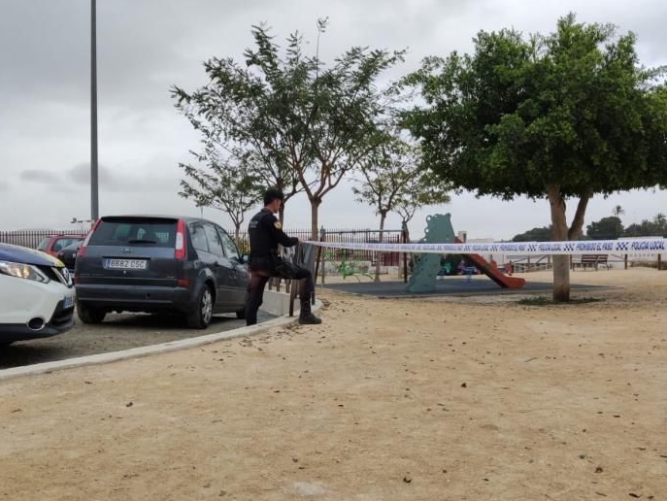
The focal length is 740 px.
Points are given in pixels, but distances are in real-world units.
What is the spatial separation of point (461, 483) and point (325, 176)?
765 inches

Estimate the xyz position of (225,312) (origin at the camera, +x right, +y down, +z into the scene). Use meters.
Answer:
(-1.66, 0.95, 11.41)

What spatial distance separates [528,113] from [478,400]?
423 inches

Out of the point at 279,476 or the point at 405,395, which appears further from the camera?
the point at 405,395

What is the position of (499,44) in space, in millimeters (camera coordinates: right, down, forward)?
(3484, -4336, 16015)

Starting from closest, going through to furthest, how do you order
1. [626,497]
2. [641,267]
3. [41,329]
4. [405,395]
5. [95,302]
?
[626,497] → [405,395] → [41,329] → [95,302] → [641,267]

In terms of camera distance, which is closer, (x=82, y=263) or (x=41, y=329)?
(x=41, y=329)

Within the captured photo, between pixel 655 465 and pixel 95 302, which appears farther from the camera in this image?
pixel 95 302

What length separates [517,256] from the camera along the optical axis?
45047 millimetres

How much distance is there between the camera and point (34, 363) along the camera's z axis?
23.5 ft

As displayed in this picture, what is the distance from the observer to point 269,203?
31.0 feet

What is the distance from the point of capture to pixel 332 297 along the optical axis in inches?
695

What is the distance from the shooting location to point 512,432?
14.9 ft

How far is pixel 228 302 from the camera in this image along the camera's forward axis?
11.4 meters

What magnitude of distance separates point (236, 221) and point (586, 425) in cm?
3346

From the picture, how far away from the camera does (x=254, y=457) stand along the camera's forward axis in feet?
13.0

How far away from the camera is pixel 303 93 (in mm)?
20736

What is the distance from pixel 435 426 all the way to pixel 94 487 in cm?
215

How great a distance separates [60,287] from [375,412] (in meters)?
3.84

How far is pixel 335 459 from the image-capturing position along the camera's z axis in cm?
396

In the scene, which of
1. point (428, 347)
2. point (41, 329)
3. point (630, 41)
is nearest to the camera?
point (41, 329)

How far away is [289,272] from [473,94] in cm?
853

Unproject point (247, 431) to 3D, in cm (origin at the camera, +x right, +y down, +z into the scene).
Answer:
(-53, 110, 448)
